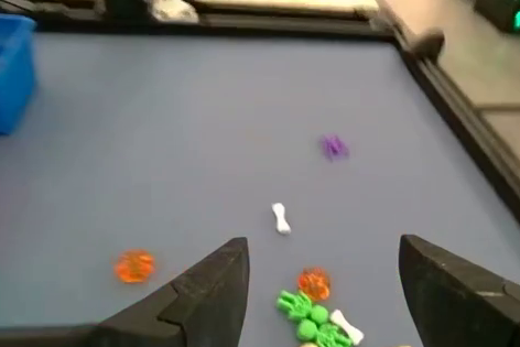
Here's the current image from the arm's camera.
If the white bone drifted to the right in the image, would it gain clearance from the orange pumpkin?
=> yes
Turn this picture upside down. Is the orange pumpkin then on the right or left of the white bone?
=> right
